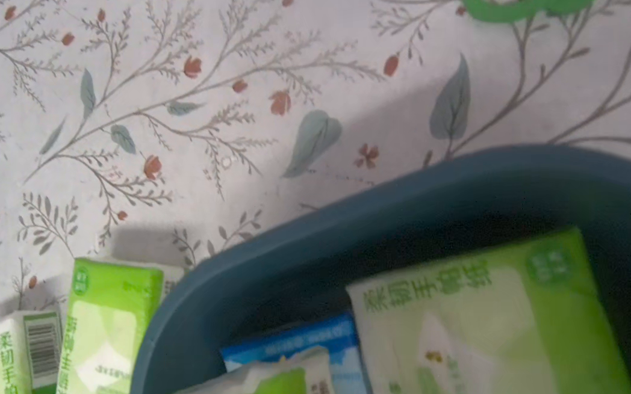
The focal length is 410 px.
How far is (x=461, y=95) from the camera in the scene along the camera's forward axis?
16.8 cm

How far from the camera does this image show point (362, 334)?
0.13 m

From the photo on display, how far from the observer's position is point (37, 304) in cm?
22.6

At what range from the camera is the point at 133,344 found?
0.17 m

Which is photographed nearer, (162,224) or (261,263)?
(261,263)

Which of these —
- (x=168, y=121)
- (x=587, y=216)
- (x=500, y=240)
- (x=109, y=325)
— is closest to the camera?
(x=587, y=216)

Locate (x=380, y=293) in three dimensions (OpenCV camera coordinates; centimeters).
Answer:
(2.1, 3.1, 13.4)

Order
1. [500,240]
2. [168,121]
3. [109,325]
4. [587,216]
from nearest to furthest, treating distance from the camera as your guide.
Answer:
[587,216], [500,240], [109,325], [168,121]

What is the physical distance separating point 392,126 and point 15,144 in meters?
0.24

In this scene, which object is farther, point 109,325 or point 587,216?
point 109,325

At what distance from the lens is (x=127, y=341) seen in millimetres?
168

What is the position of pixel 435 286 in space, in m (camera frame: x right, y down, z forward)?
(0.037, 0.027, 0.129)

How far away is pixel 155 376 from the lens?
12.2 centimetres

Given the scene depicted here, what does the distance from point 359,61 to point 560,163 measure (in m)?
0.11

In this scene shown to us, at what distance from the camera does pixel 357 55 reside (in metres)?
0.18

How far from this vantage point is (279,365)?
104 millimetres

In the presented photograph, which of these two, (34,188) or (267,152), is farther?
(34,188)

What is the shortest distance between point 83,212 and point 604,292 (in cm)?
24.3

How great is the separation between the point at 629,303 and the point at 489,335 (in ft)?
0.14

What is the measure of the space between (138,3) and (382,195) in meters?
0.20

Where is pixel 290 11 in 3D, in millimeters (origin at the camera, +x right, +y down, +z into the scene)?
(-13, -82, 199)

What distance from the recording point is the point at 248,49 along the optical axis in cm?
20.4
